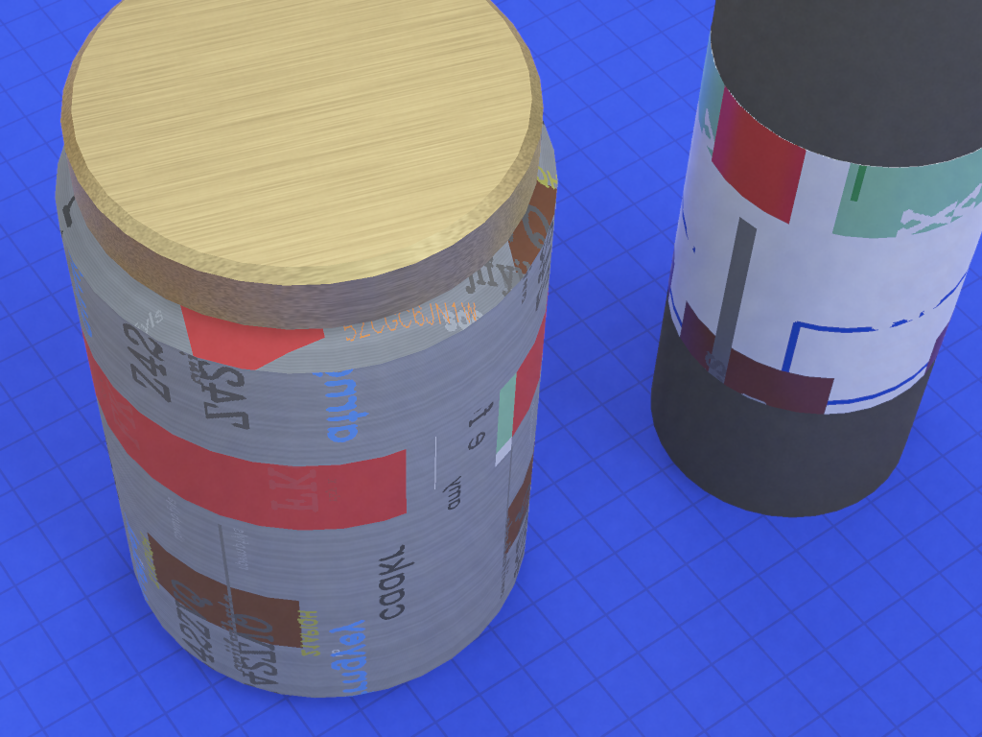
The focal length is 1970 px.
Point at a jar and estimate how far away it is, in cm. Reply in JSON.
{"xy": [314, 320], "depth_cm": 30.9}
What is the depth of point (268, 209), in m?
0.31
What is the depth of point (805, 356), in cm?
39.4
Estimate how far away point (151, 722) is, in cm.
40.5
